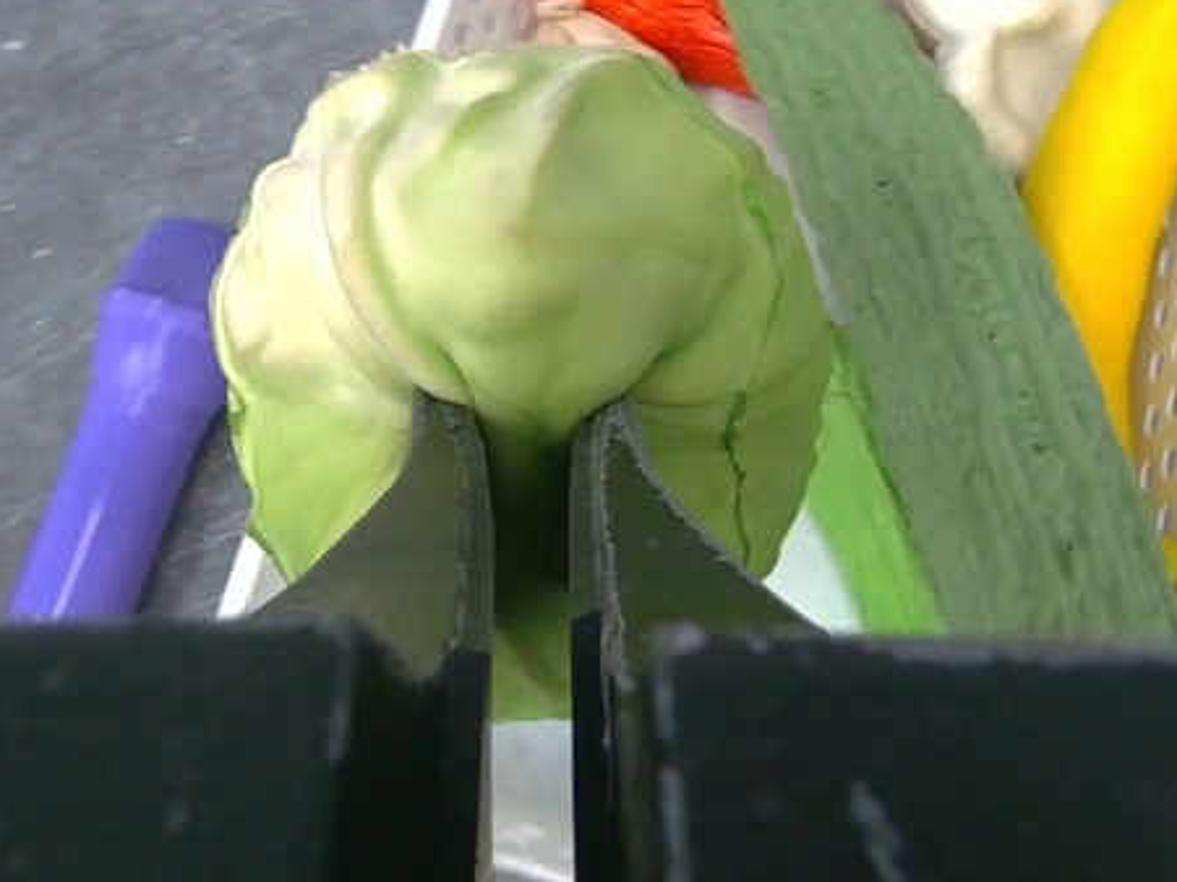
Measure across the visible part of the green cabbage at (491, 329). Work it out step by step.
True size ≈ 8.5 cm
Opposite edges: (260, 177), (789, 526)
Apparent size = √((789 - 260)² + (526 - 177)²) = 634 px
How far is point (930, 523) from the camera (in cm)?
24.0
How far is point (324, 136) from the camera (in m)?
0.144
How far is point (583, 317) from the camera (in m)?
0.129
